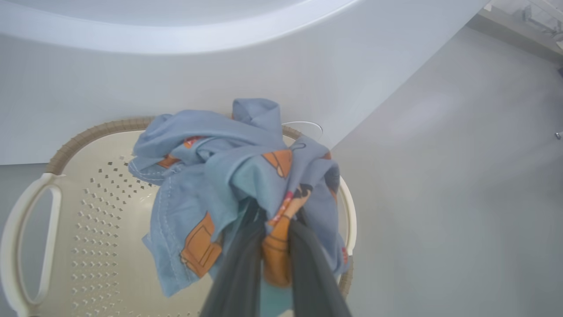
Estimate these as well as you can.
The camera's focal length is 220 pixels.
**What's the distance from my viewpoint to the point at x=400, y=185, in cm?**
roughly 49.8 cm

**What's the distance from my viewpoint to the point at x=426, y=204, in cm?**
roughly 49.8 cm

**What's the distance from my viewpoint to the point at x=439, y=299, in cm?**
roughly 40.6 cm

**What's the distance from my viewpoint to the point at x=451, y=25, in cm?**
roughly 19.9 cm

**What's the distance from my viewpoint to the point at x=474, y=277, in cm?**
roughly 45.1 cm

